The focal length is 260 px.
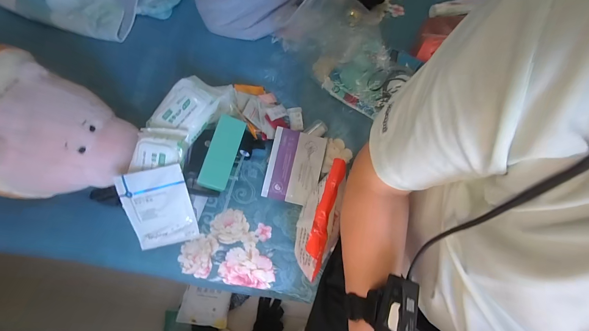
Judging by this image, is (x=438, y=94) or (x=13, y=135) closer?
(x=438, y=94)

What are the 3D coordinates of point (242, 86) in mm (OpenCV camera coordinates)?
(-116, -176, 589)

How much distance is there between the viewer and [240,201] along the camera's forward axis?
54.9 cm

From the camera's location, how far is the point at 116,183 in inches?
18.41

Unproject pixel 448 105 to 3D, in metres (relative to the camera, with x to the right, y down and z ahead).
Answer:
(0.102, -0.039, 0.173)

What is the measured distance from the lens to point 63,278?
0.804 metres

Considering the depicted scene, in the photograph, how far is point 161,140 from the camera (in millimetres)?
482

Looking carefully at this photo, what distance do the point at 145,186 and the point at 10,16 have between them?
2.077 ft

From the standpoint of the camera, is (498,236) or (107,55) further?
(107,55)

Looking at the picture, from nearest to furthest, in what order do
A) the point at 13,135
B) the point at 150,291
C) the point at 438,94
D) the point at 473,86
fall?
the point at 473,86, the point at 438,94, the point at 13,135, the point at 150,291

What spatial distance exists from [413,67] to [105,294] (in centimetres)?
110.3

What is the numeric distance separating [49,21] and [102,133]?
0.423 metres

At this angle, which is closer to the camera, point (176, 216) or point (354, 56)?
point (176, 216)

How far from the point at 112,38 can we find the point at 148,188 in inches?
17.16

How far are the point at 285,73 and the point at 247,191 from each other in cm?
29.6

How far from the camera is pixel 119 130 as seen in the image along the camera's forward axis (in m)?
0.497

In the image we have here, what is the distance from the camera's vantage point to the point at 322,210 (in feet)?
1.290

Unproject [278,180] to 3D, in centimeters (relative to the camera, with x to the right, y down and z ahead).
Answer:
(-3.3, 3.3, 55.7)

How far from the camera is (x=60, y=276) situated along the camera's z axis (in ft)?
2.630

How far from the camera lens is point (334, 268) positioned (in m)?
0.475

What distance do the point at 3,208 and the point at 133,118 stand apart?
0.283 meters

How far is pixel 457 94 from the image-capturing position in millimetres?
166

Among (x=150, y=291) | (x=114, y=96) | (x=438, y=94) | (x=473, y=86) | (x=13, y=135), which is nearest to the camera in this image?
(x=473, y=86)
